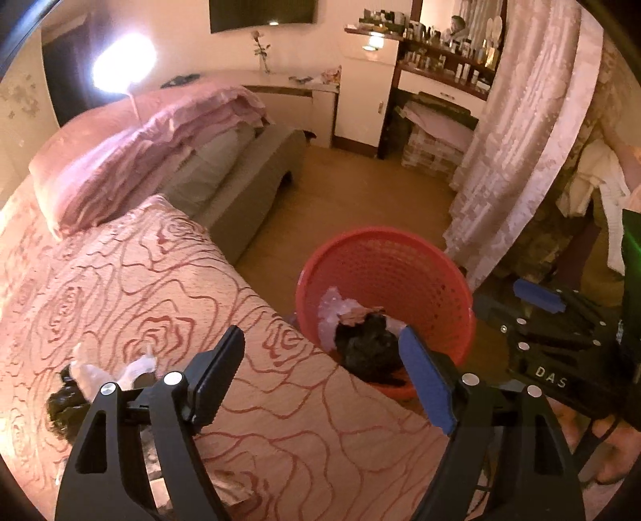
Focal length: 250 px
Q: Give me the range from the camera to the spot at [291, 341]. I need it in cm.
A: 18 centimetres
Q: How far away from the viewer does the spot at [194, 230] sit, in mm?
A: 256 millimetres
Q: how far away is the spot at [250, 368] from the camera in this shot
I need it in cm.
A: 16 centimetres
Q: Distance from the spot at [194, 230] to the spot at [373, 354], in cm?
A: 23 centimetres
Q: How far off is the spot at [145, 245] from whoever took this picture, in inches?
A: 9 inches
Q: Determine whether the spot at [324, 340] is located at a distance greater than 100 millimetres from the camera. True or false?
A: True
